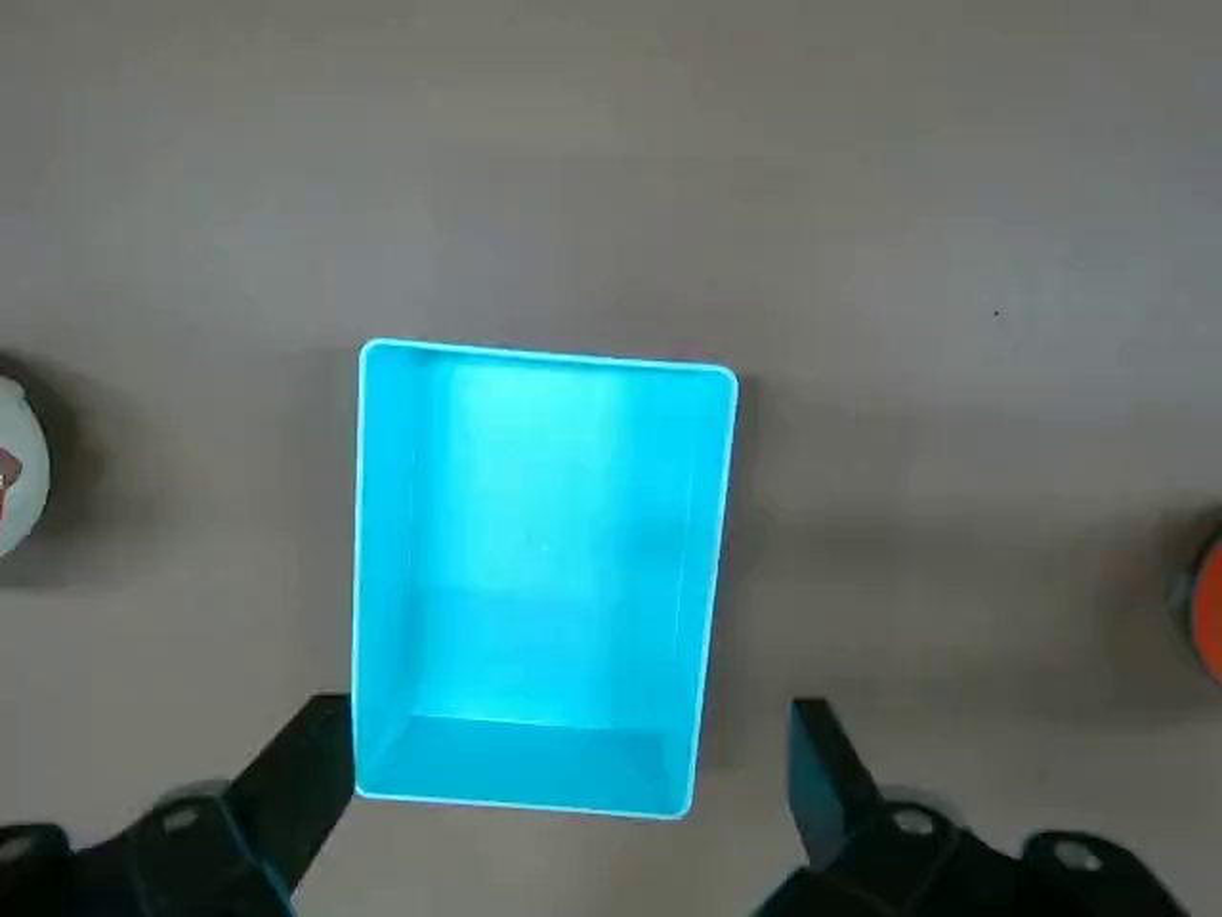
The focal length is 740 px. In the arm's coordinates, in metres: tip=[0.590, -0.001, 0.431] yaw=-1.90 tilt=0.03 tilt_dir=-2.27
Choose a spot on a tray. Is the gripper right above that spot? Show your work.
Tray: pixel (382, 575)
Going straight down, the gripper lands at: (598, 458)
Error right in the picture: about -0.156 m
Error up in the picture: about -0.078 m
Picture right, in the arm's axes = (cos(yaw), sin(yaw)) = (cos(-1.90), sin(-1.90)) = (-0.323, -0.946)
Picture up, in the arm's axes = (-sin(yaw), cos(yaw)) = (0.946, -0.323)
Move = error right * picture right + error up * picture up = -0.156 * (-0.323, -0.946) + (-0.078) * (0.946, -0.323) = (-0.023, 0.173) m
New position = tip + move = (0.590, -0.001) + (-0.023, 0.173) = (0.567, 0.172) m
Distance to move = sqrt((-0.023)^2 + 0.173^2) = 0.175 m
Lined up (within 0.02 m)? 0.175 >= 0.02, so no
